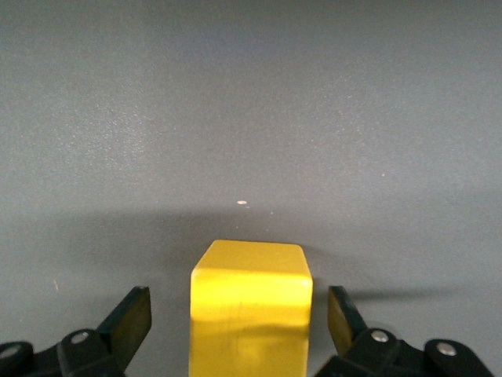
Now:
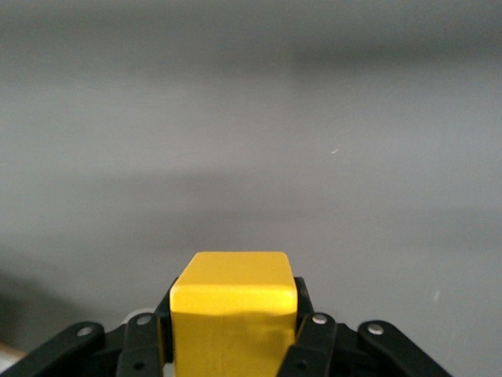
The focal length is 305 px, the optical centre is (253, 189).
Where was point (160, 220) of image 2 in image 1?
out of view
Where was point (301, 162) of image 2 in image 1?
[174, 227]
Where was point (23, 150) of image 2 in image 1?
out of view
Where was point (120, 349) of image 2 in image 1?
on the gripper
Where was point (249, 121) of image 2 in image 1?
[51, 133]
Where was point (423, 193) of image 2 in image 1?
[459, 292]
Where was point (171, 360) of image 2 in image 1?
on the gripper
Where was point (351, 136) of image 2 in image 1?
[284, 162]
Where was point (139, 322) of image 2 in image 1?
on the gripper
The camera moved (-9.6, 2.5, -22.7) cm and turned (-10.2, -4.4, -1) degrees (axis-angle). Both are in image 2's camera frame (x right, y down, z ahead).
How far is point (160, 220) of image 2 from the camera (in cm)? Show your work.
In image 1: out of view, so can't triangulate
Depth by eye ≈ 45.1 cm
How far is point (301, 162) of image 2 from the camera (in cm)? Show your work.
In image 1: (174, 227)
Lens distortion: small
Corrected for the turn = (174, 227) rotated by (10.2, 4.4, 1) degrees = (199, 171)
Disparity in x = 199 − 301 = -102 px
Pixels from centre = 199 − 253 = -54 px
Depth = (focal length × move right − pixels from centre × move ahead) / disparity = (305 × (-9.6) − (-54) × (-22.7)) / (-102) = (-2928 − 1225.8) / (-102) = -4153.8 / (-102) = 40.7 cm
